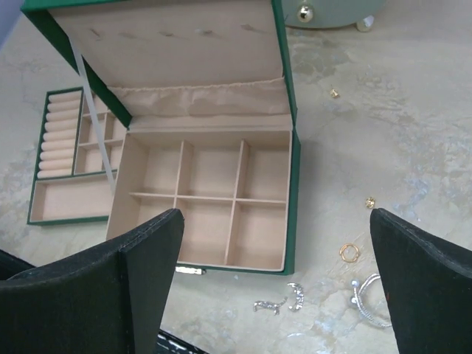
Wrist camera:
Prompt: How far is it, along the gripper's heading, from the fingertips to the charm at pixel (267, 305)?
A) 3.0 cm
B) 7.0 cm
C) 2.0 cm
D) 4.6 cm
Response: D

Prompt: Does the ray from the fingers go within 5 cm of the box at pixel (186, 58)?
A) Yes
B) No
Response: B

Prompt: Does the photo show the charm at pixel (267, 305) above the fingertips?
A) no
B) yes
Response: A

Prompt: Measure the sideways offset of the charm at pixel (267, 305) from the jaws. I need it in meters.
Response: Left: 0.013 m.

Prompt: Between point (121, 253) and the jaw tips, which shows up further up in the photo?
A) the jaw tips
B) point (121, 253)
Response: A

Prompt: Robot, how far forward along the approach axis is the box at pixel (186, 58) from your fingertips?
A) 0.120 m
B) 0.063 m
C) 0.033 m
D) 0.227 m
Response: D

